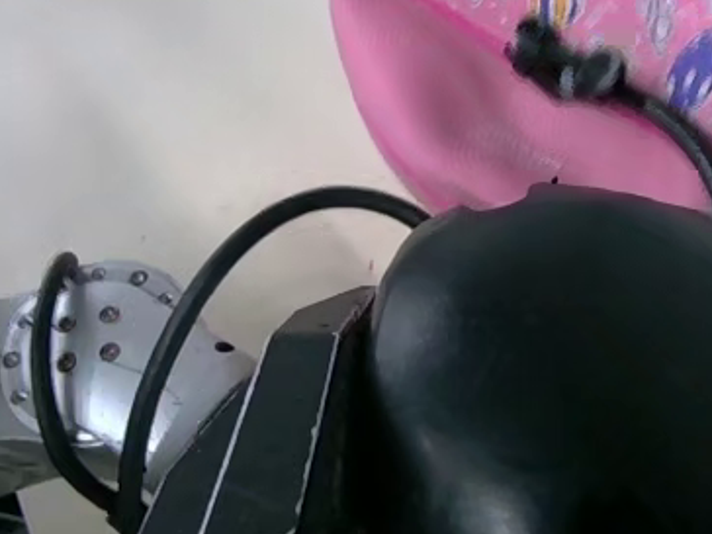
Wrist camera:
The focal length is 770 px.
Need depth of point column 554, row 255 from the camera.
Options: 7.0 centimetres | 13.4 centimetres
7.0 centimetres

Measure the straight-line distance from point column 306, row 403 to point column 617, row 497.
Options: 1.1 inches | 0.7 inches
1.1 inches

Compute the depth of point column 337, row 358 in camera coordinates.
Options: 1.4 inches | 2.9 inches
2.9 inches

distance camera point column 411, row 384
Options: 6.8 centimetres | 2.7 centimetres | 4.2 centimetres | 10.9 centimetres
6.8 centimetres

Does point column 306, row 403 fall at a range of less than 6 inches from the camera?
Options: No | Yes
Yes

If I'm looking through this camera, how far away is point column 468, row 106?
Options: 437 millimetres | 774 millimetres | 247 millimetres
247 millimetres

